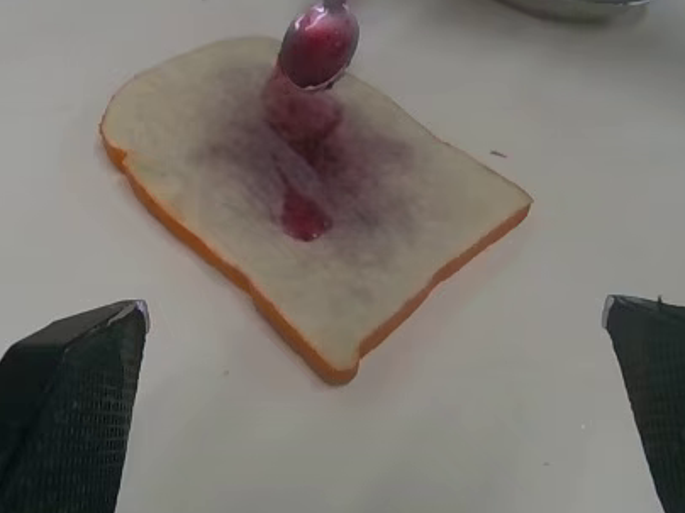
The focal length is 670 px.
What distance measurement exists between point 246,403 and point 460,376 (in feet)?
0.206

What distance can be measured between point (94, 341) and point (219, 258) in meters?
0.118

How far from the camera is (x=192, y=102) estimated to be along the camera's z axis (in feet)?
0.784

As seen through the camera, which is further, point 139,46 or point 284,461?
point 139,46

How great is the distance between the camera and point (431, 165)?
0.802 feet

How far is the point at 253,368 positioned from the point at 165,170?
2.86 inches

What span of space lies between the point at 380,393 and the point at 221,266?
0.060 meters

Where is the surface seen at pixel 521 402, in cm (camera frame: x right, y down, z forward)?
(5.1, 4.2, 19.5)

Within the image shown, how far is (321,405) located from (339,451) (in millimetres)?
14

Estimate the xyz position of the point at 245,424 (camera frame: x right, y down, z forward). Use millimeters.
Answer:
(-25, 44, 174)

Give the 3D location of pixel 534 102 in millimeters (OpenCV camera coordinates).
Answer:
(85, -68, 301)

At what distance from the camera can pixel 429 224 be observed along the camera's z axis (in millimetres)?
225

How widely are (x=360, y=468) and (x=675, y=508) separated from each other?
0.097 metres

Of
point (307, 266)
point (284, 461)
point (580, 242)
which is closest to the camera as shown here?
point (284, 461)

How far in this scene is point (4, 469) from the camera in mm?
60

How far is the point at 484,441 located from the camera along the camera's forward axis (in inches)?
7.25

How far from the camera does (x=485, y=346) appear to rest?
0.679 feet

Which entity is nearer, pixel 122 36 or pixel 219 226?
pixel 219 226

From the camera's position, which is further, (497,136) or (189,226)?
(497,136)

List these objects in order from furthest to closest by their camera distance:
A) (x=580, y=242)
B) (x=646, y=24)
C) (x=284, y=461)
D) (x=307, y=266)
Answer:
(x=646, y=24) → (x=580, y=242) → (x=307, y=266) → (x=284, y=461)

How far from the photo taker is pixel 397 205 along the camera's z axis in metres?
0.227

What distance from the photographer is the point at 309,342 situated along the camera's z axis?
0.606ft

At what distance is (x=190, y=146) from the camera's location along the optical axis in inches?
8.81
